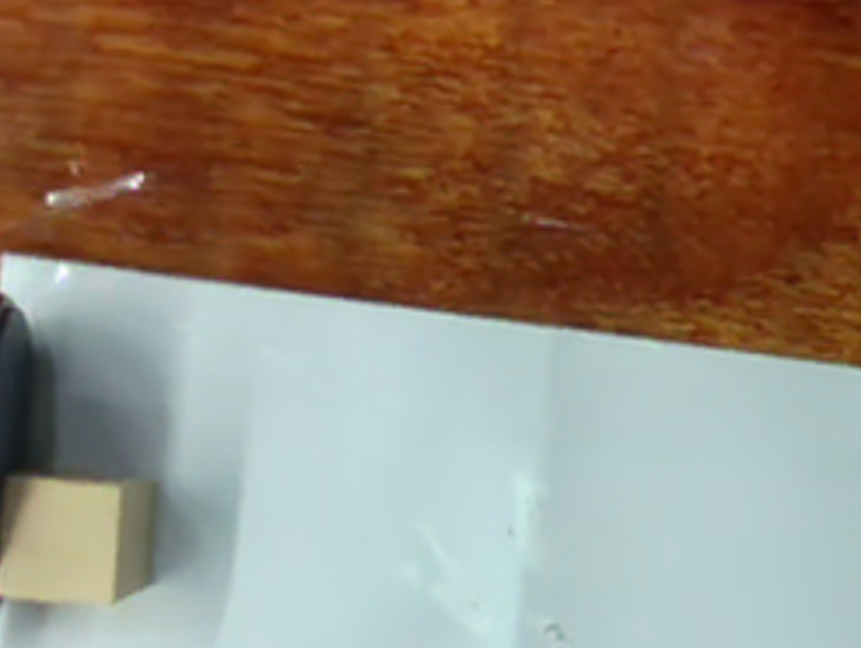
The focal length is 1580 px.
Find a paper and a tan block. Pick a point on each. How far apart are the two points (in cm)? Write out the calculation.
Paper: pixel (607, 611), depth ≈ 42.2 cm
Tan block: pixel (78, 523), depth ≈ 39.5 cm
Difference in the image plane ≈ 13.5 cm
Depth difference = 42.2 − 39.5 = 2.7 cm
Distance = √(difference in the image plane² + depth difference²) = √(13.5² + 2.7²) = 13.8 cm
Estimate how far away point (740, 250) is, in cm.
41.5
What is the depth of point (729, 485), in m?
0.42
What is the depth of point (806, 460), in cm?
41.7
